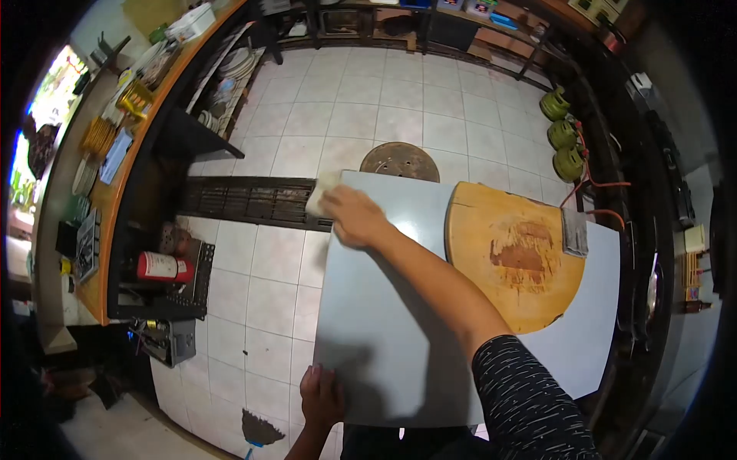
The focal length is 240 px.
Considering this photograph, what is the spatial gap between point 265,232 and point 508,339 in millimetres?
1249

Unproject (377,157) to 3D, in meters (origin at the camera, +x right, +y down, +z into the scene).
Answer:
(0.033, -0.288, 0.789)

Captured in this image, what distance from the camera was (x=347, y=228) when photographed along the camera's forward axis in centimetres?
43.8

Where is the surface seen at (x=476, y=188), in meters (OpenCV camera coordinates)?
(0.242, -0.115, 0.481)

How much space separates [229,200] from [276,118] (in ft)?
2.003

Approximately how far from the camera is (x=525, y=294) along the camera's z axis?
43.3cm

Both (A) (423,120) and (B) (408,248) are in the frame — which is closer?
(B) (408,248)

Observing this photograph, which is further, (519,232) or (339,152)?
(339,152)

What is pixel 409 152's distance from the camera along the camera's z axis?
78.7 centimetres

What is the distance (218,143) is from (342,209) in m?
1.175

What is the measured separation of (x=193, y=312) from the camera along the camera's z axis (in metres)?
1.118

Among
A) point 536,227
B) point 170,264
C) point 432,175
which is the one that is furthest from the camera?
point 170,264

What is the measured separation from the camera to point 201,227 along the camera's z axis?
1.218 metres

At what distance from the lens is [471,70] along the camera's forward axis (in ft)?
4.417

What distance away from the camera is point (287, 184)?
1.386m

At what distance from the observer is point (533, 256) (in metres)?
0.445

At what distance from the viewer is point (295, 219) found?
1266 millimetres

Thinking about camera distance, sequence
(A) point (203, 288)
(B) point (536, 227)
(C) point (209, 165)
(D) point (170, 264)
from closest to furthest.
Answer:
(B) point (536, 227)
(D) point (170, 264)
(A) point (203, 288)
(C) point (209, 165)

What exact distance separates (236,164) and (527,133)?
1.976 m

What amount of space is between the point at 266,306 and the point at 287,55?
1.860 metres

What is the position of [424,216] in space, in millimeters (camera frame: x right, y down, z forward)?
(336, -136, 1385)

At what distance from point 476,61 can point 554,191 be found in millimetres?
1171

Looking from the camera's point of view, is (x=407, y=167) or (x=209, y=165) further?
(x=209, y=165)
